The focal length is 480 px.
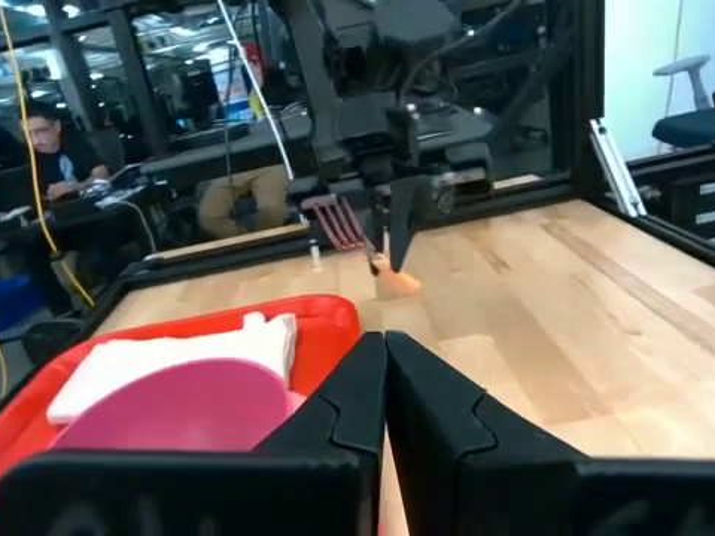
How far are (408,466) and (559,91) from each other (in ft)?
2.433

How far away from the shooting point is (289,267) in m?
0.727

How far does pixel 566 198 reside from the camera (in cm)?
74.9

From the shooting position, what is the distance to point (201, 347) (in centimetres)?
50.9

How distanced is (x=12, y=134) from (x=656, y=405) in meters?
4.066

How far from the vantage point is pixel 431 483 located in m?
0.071

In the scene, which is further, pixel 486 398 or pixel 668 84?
pixel 668 84

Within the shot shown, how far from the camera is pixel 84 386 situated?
457 mm

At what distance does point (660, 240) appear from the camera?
1.882 feet

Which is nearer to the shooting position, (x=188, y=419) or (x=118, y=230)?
(x=188, y=419)

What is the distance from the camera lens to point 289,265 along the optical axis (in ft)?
2.406

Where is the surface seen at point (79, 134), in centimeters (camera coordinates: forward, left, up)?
(271.0, 163.2, 78.3)

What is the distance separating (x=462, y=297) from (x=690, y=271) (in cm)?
22.0

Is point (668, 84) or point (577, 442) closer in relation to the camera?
point (577, 442)

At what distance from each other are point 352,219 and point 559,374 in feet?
0.703

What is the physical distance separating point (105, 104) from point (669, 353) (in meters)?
3.909

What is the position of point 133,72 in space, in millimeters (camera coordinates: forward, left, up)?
(1044, 502, 439)

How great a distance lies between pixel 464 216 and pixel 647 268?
279 mm

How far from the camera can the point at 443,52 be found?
16.65 inches

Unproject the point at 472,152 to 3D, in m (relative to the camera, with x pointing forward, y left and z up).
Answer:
(0.405, -0.094, 0.095)

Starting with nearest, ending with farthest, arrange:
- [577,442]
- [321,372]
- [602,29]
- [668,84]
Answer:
[577,442] → [321,372] → [602,29] → [668,84]

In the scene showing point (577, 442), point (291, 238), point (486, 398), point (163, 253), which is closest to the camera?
point (486, 398)

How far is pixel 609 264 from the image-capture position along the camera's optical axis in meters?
0.541
